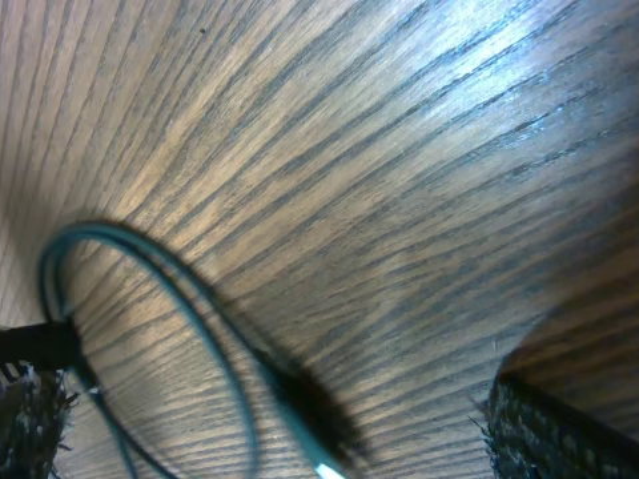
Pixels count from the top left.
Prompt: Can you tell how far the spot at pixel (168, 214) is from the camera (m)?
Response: Roughly 0.134 m.

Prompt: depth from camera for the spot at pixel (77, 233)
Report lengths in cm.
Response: Estimated at 16.6 cm.

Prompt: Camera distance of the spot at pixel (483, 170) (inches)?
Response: Depth: 3.3 in.

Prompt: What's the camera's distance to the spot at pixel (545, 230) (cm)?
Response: Close to 8.3 cm.

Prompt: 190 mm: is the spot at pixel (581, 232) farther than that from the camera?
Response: No.

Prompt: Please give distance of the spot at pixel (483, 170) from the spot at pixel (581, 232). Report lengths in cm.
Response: Looks like 2.0 cm.

